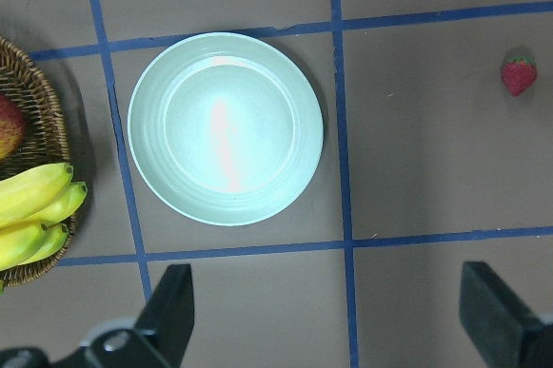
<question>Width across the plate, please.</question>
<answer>Probably around 19.6 cm.</answer>
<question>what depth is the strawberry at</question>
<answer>Approximately 42.1 cm.</answer>
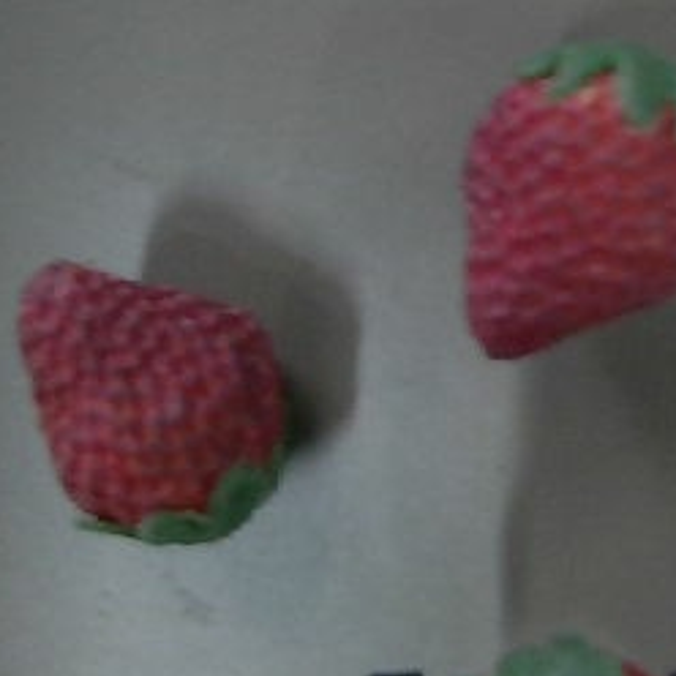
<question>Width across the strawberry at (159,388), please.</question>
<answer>Probably around 3.1 cm.</answer>
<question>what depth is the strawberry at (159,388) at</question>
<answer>Approximately 14.9 cm.</answer>
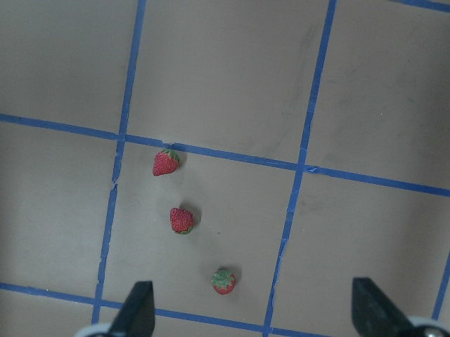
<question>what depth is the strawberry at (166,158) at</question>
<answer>Approximately 41.2 cm.</answer>
